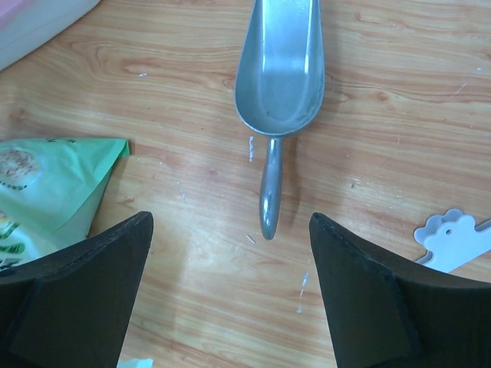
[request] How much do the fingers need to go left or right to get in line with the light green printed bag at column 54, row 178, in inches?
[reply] 7.3 inches to the left
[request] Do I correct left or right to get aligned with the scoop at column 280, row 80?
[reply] Right
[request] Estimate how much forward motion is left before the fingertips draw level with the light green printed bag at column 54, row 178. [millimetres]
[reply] 114 millimetres
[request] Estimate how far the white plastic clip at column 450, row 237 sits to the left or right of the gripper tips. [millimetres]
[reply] 183 millimetres to the right
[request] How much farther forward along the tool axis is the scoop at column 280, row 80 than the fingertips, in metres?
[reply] 0.176 metres
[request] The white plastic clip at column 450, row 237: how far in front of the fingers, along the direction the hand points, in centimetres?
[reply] 4.5 centimetres
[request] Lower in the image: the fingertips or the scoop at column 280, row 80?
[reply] The fingertips
